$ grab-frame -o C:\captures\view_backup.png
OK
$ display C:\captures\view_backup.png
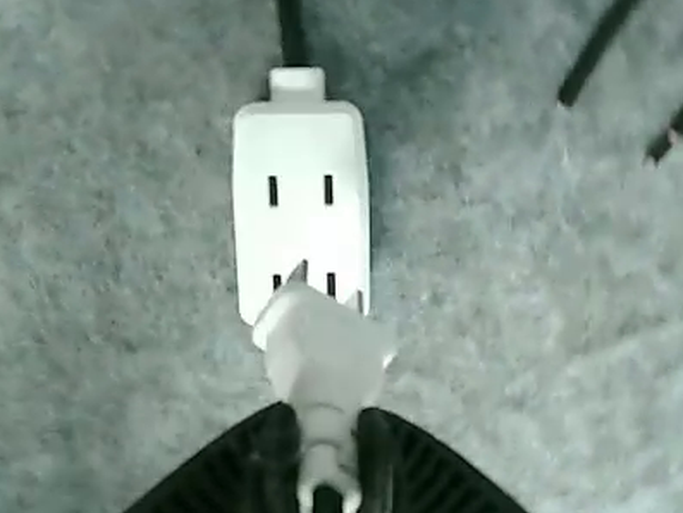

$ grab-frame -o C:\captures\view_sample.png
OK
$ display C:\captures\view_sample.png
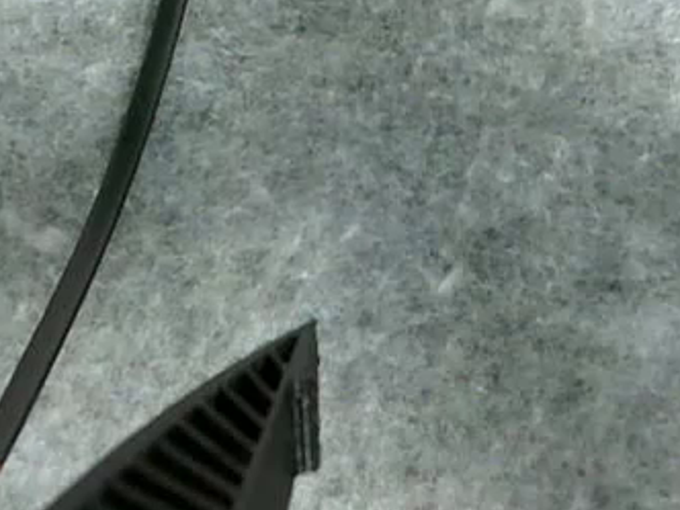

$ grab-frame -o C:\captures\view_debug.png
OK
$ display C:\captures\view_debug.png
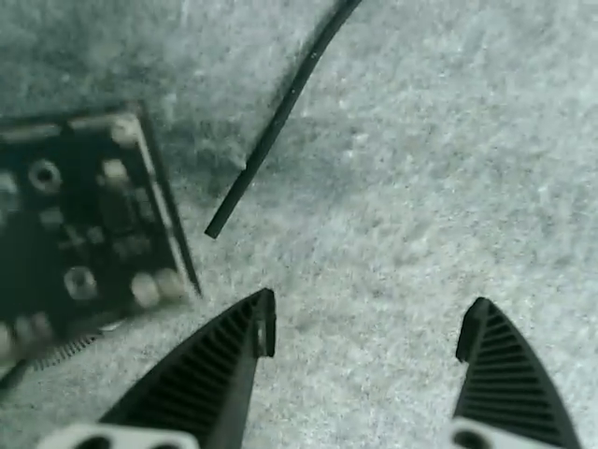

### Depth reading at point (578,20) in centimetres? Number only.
18.2

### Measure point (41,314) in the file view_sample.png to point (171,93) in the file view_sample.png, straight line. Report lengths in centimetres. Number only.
5.2

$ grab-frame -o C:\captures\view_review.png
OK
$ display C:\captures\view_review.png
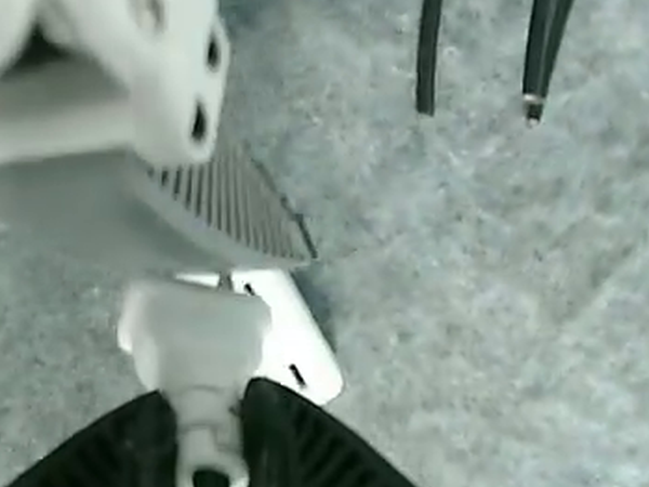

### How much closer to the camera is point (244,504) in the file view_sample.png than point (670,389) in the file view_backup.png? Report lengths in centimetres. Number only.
10.5

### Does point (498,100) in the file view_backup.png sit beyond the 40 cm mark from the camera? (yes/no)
no

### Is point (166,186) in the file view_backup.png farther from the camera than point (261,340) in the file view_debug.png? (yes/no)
yes

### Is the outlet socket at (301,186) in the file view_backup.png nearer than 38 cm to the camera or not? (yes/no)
yes

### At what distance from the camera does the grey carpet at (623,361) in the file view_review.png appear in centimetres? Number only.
22.1

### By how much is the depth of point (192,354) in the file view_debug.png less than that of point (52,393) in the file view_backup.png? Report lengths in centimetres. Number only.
9.5

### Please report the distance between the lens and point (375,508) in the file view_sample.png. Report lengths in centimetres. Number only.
18.6

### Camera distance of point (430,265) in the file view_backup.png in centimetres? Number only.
19.1

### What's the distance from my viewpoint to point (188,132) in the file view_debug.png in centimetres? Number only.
17.8

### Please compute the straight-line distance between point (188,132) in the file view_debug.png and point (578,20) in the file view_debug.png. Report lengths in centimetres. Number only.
17.5

